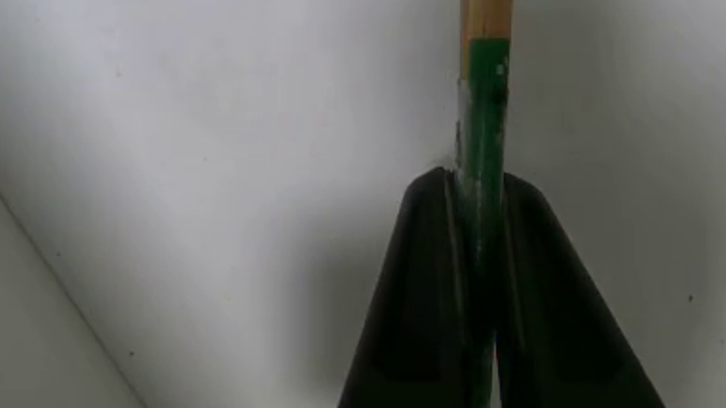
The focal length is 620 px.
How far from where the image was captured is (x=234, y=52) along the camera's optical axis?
140 mm

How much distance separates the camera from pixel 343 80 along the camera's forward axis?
0.14 m

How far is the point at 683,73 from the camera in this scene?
13.8 cm

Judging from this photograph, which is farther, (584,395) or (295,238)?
(295,238)

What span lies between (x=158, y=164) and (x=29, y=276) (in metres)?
0.04

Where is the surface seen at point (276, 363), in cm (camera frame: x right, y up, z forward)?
(-2.2, -4.1, 16.3)

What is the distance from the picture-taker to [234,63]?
0.462 feet

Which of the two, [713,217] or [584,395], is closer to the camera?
[584,395]

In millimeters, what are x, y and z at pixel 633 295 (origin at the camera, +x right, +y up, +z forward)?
(69, -23, 152)

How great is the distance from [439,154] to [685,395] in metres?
0.10

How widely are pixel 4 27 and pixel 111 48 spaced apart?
0.02 metres

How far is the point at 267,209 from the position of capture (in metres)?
0.15

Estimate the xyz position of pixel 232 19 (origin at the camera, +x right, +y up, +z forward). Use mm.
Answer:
(-28, 40, 138)

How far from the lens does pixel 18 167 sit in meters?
0.15

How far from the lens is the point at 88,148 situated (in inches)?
5.83

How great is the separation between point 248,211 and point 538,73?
0.247 feet

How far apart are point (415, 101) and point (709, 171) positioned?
75 millimetres

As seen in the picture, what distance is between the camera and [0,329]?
0.13 metres

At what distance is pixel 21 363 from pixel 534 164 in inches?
4.67

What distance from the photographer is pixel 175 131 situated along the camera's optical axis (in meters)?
0.15
